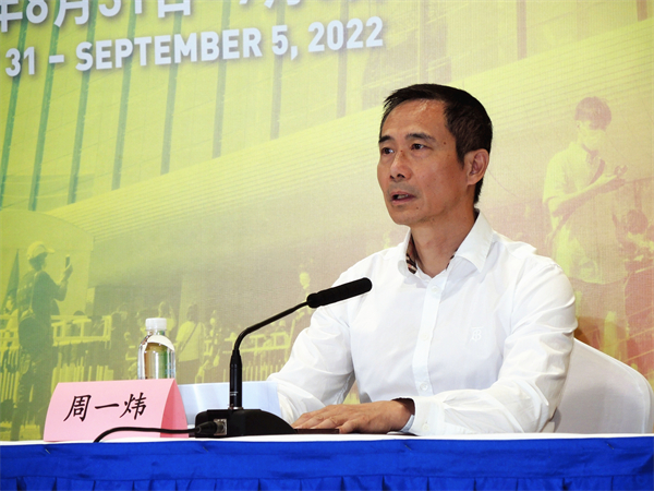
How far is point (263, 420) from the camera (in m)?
4.42
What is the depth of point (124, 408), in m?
4.39
